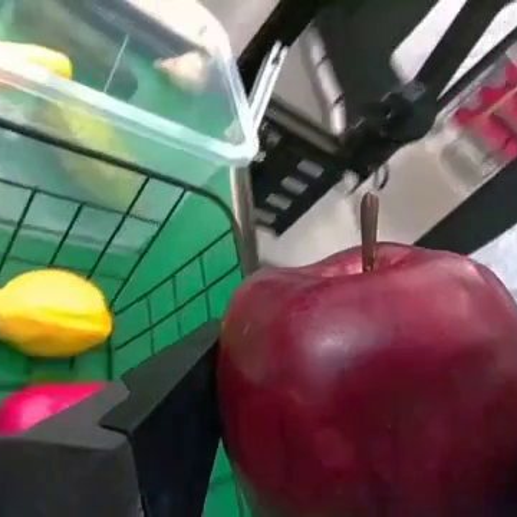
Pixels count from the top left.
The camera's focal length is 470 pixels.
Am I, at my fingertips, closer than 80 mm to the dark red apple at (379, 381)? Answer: yes
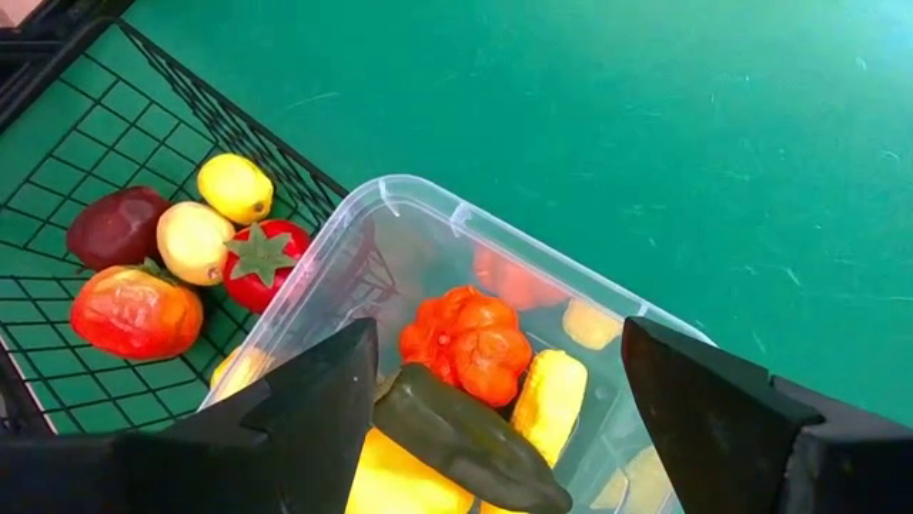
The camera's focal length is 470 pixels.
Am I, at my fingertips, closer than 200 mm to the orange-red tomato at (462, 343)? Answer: yes
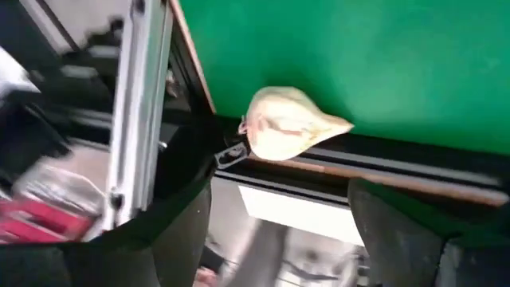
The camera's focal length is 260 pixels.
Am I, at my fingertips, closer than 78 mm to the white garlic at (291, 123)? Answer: yes
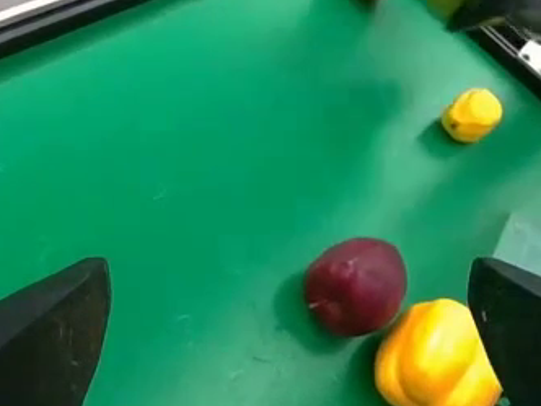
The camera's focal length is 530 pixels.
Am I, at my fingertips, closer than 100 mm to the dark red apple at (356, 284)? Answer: no
